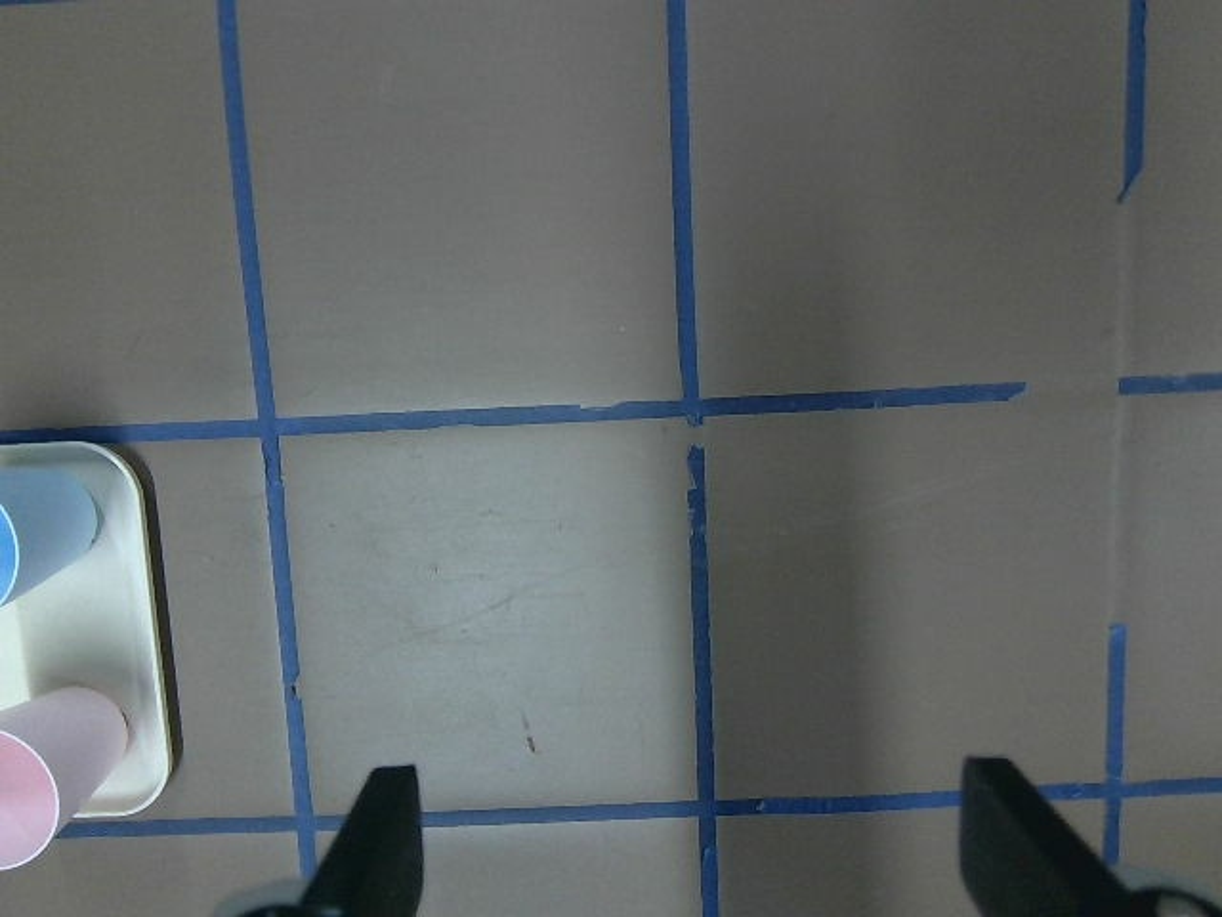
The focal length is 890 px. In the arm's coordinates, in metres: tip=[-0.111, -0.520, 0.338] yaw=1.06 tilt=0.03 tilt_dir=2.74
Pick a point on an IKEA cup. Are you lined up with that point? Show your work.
IKEA cup: pixel (48, 514)
Spot straight below the gripper: (645, 510)
Error right in the image ≈ -0.308 m
Error up in the image ≈ 0.012 m
Image right, in the arm's axes = (cos(yaw), sin(yaw)) = (cos(1.06), sin(1.06)) = (0.489, 0.872)
Image up, in the arm's axes = (-sin(yaw), cos(yaw)) = (-0.872, 0.489)
Move = error right * image right + error up * image up = -0.308 * (0.489, 0.872) + 0.012 * (-0.872, 0.489) = (-0.161, -0.263) m
Goal = tip + move = (-0.111, -0.520) + (-0.161, -0.263) = (-0.272, -0.783) m
Length of the move = sqrt((-0.161)^2 + (-0.263)^2) = 0.308 m
Lined up (within 0.02 m)? 0.308 >= 0.02, so no
